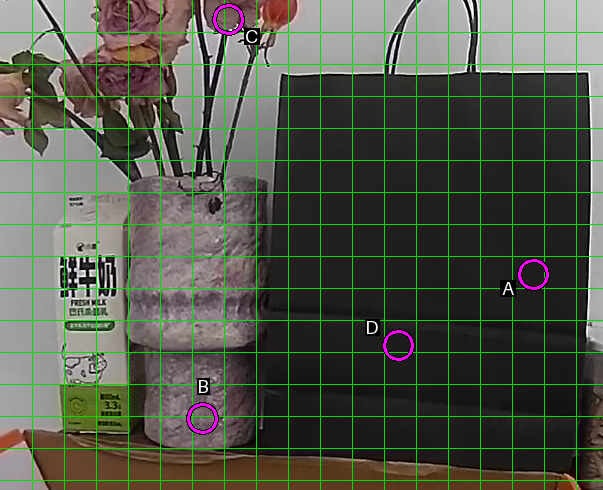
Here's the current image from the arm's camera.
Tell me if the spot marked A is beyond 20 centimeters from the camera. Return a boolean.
true

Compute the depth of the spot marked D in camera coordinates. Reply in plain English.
49.9 centimeters from the camera.

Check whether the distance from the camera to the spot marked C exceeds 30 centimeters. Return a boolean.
true

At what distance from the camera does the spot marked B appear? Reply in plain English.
Somewhere near 55.4 centimeters.

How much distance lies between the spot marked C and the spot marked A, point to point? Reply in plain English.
About 29.5 centimeters.

